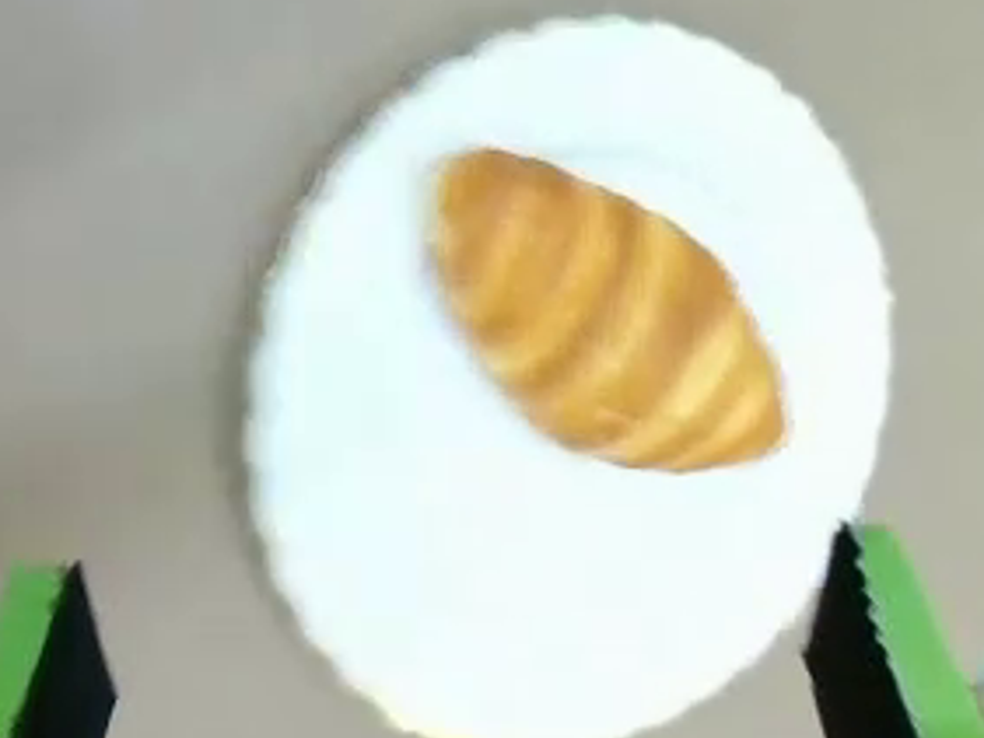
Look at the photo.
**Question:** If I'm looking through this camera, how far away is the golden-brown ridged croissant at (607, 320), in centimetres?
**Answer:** Around 33.1 centimetres.

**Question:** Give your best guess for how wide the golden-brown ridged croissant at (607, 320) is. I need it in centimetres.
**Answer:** Around 6.7 centimetres.

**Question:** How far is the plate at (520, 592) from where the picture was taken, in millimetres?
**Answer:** Around 368 millimetres.

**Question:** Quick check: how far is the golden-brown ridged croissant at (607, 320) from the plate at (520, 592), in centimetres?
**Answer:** Around 9.4 centimetres.

